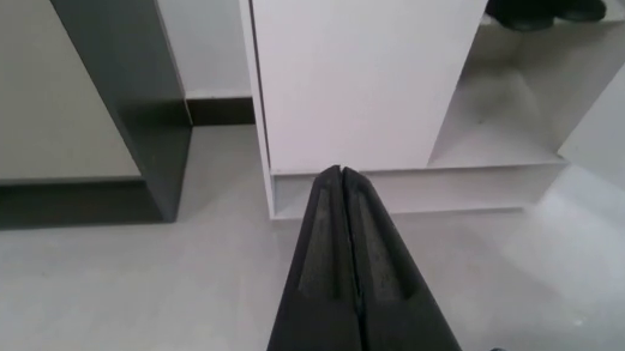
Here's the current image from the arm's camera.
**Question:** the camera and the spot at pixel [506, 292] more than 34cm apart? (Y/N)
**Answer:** Y.

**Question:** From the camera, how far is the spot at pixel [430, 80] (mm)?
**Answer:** About 391mm.

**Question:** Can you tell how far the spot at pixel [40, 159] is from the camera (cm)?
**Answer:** About 43.6cm.

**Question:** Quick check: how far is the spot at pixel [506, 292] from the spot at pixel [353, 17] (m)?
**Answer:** About 0.398m.

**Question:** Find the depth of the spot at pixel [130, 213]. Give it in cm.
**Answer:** About 53.6cm.

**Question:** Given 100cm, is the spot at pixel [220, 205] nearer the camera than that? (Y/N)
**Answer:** Y.

